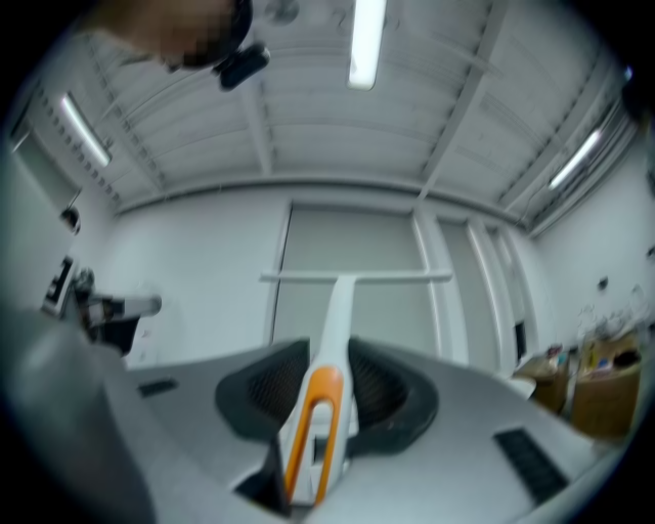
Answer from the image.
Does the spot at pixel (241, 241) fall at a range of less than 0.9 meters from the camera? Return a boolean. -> false
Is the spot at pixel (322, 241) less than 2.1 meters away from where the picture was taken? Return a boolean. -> true
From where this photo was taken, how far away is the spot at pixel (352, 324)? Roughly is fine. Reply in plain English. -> Estimated at 1.2 meters.
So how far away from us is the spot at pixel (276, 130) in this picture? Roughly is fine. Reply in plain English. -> Around 1.2 meters.
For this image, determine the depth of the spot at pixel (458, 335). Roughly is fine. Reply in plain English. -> 1.1 meters.
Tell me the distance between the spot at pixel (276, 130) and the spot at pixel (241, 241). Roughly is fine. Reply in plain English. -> Close to 1.2 meters.
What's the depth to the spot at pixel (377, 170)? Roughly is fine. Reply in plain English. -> Approximately 1.6 meters.
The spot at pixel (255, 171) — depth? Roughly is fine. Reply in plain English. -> The depth is 1.5 meters.
